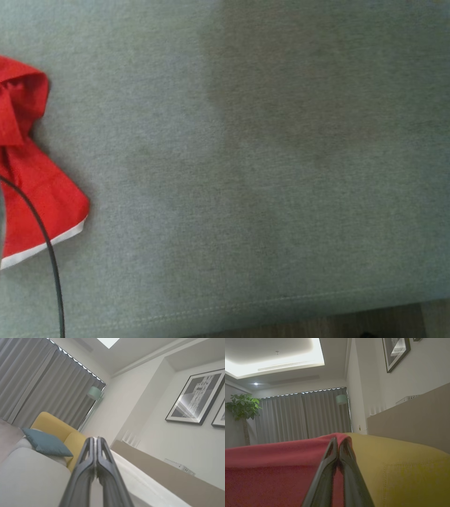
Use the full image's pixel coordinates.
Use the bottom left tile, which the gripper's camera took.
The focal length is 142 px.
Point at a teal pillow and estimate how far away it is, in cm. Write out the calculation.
Location: (47, 444)
Edges: (25, 436), (71, 453)
Apparent size = sqrt((71 - 25)**2 + (453 - 436)**2) = 49 px
True size ~ 52.8 cm
Distance from the camera = focal length * true size / apparent size = 142 * 52.8 / 49 = 153.0 cm
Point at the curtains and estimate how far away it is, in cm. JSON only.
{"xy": [25, 382], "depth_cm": 311.1}
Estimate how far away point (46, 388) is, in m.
3.287
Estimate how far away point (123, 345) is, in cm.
245.9
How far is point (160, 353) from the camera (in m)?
1.978
